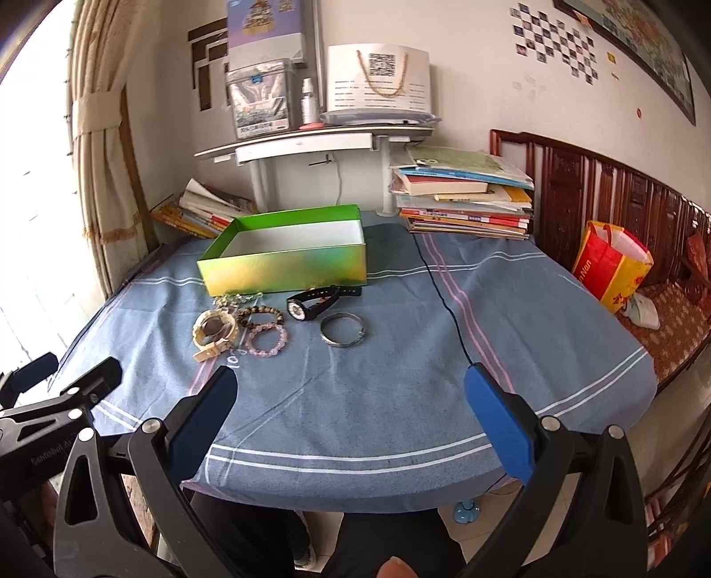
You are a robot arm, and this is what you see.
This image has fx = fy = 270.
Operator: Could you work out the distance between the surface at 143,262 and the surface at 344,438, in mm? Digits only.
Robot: 647
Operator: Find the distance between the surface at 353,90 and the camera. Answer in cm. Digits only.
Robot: 49.8
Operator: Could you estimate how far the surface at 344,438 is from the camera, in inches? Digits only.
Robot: 9.1
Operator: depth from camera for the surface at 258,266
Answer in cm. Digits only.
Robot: 40.7
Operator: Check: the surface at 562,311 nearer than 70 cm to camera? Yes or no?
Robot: Yes.
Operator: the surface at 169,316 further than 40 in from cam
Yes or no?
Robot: No.
